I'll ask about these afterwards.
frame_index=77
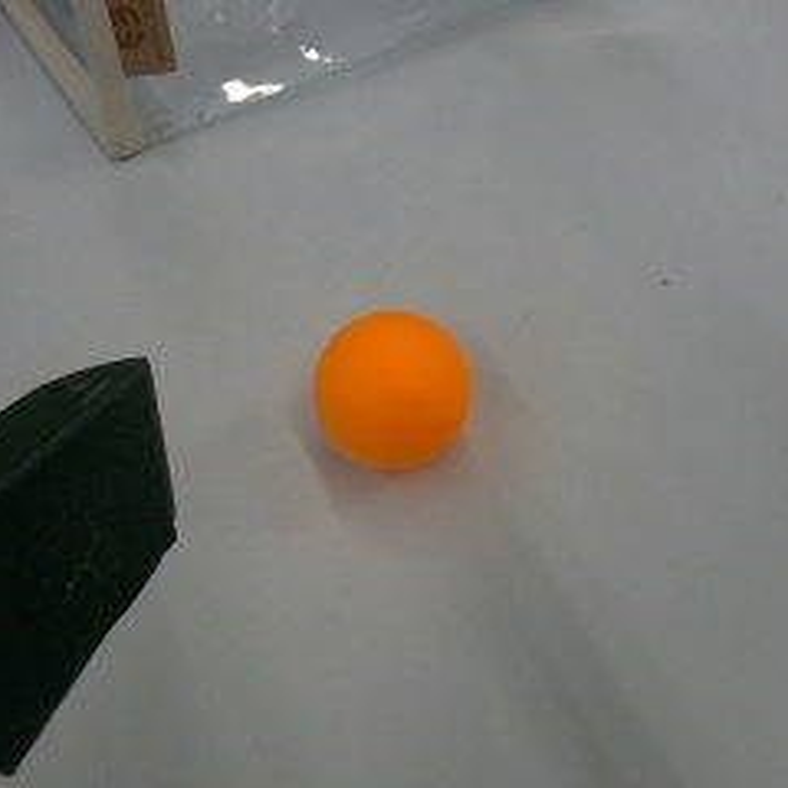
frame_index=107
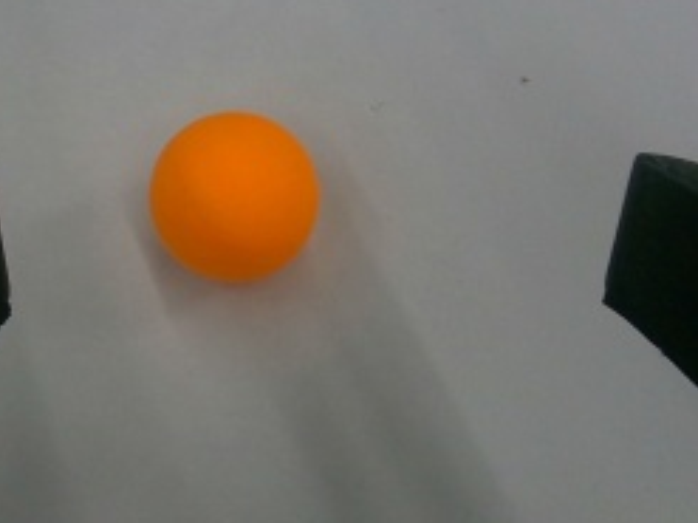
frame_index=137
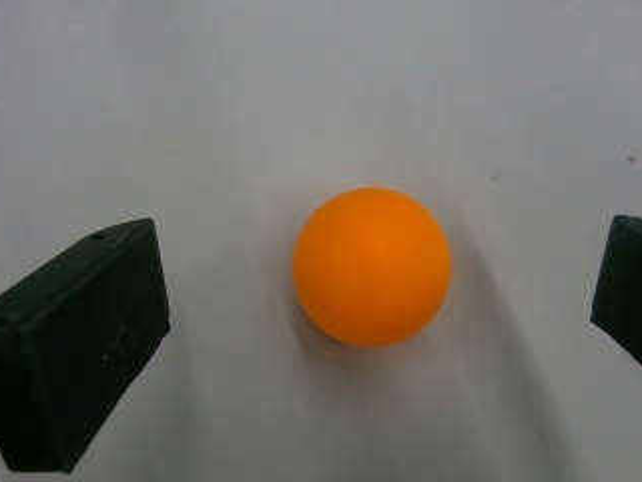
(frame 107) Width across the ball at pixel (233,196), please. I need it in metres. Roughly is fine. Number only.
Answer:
0.04
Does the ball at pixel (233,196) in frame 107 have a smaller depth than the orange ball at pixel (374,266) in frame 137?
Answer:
No
